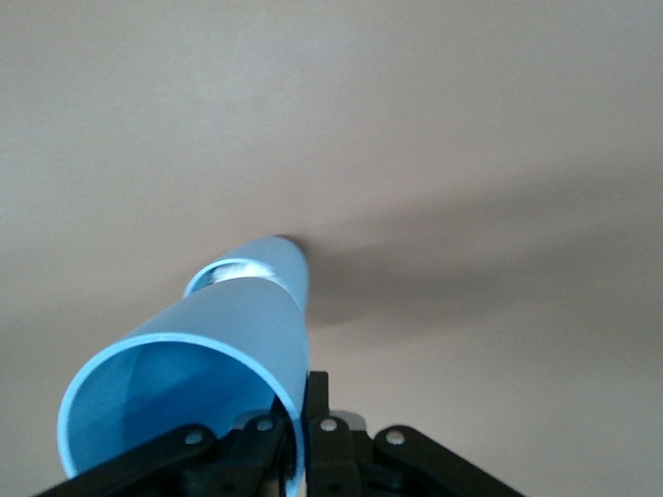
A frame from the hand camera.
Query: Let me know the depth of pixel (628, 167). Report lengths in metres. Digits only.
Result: 0.316
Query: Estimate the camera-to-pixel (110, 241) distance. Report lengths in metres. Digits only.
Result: 0.368
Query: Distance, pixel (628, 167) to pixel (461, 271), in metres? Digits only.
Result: 0.153
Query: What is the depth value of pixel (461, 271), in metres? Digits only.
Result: 0.352
